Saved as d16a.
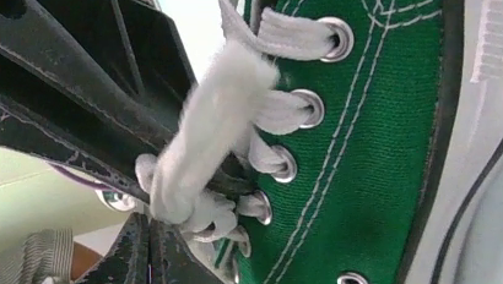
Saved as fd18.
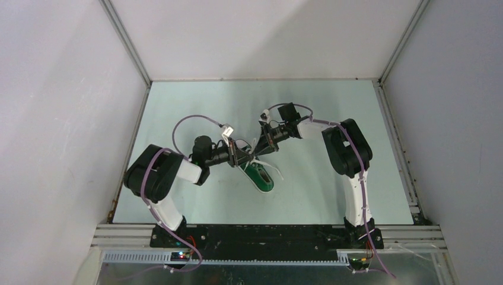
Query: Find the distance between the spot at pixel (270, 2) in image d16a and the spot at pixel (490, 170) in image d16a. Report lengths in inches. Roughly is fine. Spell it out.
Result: three inches
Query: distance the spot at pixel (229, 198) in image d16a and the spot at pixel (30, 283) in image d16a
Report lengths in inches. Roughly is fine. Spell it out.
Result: forty-three inches
